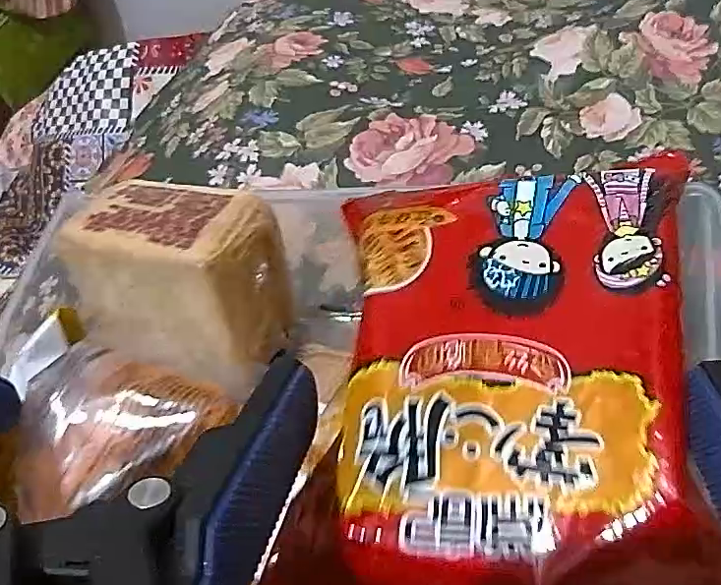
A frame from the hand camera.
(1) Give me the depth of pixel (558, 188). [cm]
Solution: The image puts pixel (558, 188) at a depth of 13.4 cm.
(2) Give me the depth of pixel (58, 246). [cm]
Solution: The image puts pixel (58, 246) at a depth of 20.0 cm.
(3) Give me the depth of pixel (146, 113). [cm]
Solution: The image puts pixel (146, 113) at a depth of 47.4 cm.
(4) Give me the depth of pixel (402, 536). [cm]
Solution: The image puts pixel (402, 536) at a depth of 10.6 cm.
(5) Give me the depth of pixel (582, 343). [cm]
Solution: The image puts pixel (582, 343) at a depth of 11.3 cm.
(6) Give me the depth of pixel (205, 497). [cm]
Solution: The image puts pixel (205, 497) at a depth of 8.3 cm.
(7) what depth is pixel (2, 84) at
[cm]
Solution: From the lens, pixel (2, 84) is about 124.2 cm away.
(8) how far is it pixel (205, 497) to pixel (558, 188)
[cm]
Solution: As the crow flies, pixel (205, 497) to pixel (558, 188) is 10.1 cm.
